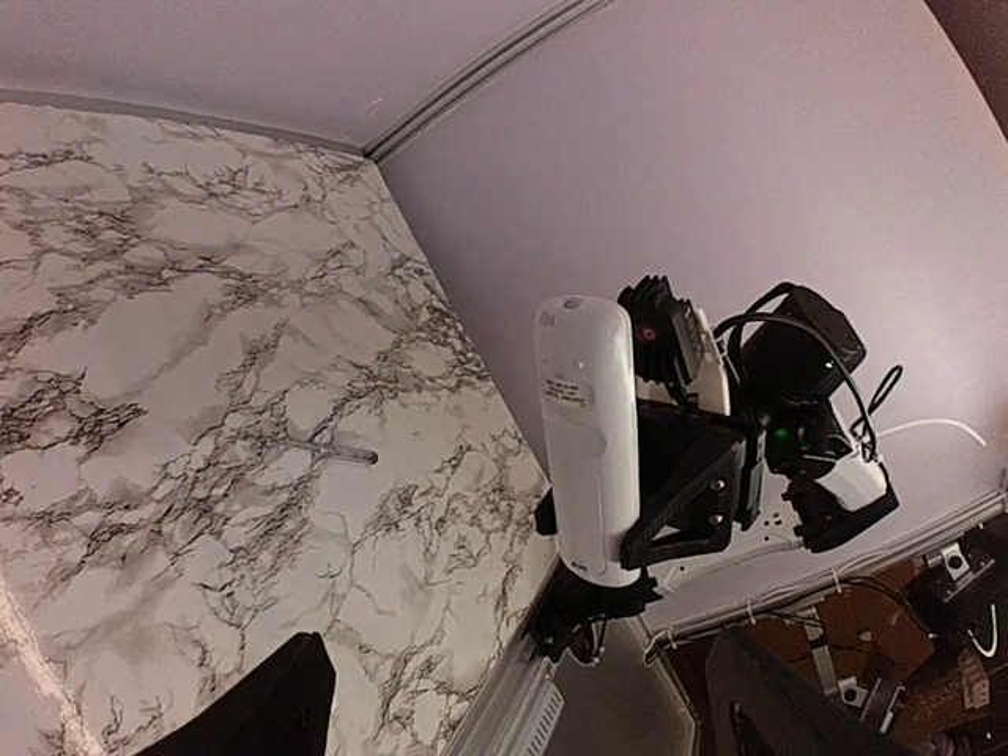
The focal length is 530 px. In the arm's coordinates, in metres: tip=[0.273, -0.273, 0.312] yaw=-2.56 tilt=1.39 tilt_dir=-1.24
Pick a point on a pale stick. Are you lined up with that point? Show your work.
Pale stick: pixel (339, 454)
Where the gripper would land if lowered vertically: (107, 706)
Gap right in the picture ≈ 0.114 m
Gap up in the picture ≈ 0.290 m
Picture right, in the arm's axes = (cos(yaw), sin(yaw)) = (cos(-2.56), sin(-2.56)) = (-0.836, -0.549)
Picture up, in the arm's axes = (-sin(yaw), cos(yaw)) = (0.549, -0.836)
Move = gap right * picture right + gap up * picture up = 0.114 * (-0.836, -0.549) + 0.290 * (0.549, -0.836) = (0.064, -0.305) m
New position = tip + move = (0.273, -0.273) + (0.064, -0.305) = (0.337, -0.578) m
Length of the move = sqrt(0.064^2 + (-0.305)^2) = 0.312 m
Lined up (within 0.02 m)? 0.312 >= 0.02, so no
